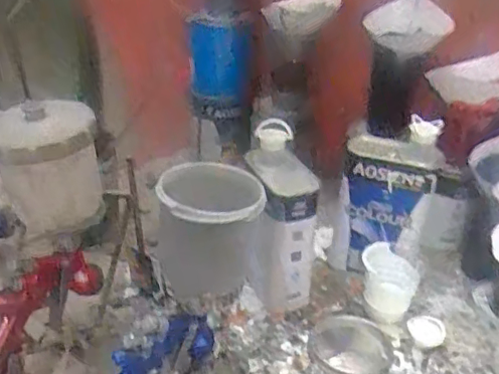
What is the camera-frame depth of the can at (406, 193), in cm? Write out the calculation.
Edge pixels: (361, 133), (361, 270)
Physical span parallel to the image plane ≈ 17.9 cm
Span in the image = 270 - 133 = 137 px
Focal length ≈ 580 px
Depth = focal length · physical span / span in the image = 580 · 17.9 / 137 = 75.8 cm
